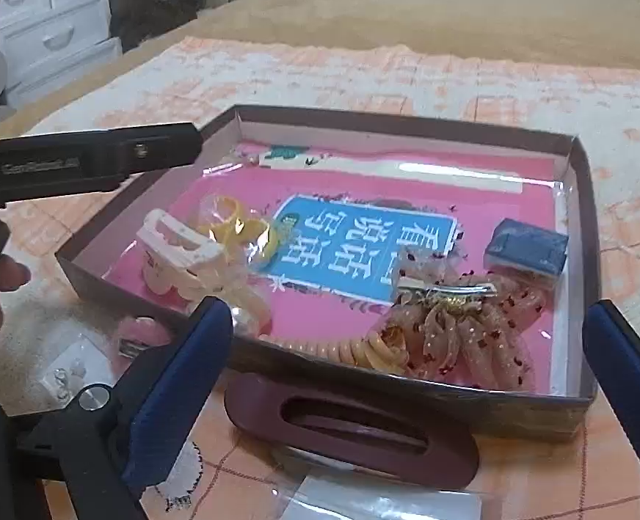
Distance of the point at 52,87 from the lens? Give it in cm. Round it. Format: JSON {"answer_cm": 127}
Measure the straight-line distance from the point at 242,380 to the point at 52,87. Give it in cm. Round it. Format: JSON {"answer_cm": 153}
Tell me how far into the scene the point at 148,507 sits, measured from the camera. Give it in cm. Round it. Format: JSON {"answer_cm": 17}
